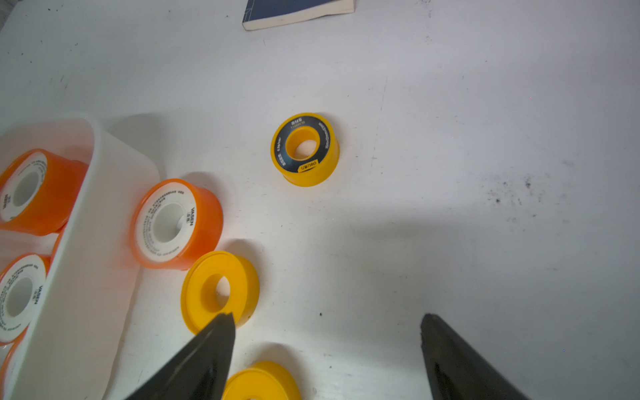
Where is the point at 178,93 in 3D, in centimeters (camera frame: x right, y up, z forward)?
(-16.8, 11.5, 26.2)

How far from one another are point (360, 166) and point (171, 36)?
315mm

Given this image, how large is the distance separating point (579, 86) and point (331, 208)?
196mm

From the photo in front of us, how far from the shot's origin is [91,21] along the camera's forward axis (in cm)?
36.6

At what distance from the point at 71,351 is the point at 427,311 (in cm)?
24.2

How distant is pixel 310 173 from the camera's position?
0.174 m

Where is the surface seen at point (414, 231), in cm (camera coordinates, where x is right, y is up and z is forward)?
(6.6, -2.2, 15.9)

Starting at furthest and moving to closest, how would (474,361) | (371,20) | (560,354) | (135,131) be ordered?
(135,131)
(371,20)
(560,354)
(474,361)

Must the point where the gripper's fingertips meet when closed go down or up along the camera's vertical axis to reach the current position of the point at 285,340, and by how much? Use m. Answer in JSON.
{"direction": "down", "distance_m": 0.043}

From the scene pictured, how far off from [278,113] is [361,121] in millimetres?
81

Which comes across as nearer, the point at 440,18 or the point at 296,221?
the point at 296,221

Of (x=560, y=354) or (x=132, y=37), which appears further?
(x=132, y=37)

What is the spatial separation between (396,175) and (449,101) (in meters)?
0.073

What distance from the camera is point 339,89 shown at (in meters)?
0.209

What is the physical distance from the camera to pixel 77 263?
0.154 m

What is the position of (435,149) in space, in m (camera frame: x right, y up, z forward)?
(0.087, 0.035, 0.172)

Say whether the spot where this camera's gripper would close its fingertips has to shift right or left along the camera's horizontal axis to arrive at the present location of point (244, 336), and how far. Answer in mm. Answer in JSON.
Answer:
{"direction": "left", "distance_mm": 58}

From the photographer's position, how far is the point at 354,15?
23.0cm

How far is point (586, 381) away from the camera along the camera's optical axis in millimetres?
118

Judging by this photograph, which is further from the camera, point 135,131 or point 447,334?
point 135,131

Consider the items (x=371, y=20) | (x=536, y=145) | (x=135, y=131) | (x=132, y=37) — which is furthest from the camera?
(x=132, y=37)

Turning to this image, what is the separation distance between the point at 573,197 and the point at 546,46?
0.378ft

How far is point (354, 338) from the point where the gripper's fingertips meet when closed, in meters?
0.069

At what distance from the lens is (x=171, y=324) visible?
7.26 inches

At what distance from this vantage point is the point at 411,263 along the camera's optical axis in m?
0.154

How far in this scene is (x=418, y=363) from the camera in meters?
0.137

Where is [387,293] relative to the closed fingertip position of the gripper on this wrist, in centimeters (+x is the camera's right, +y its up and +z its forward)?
(4.4, -0.9, 5.7)
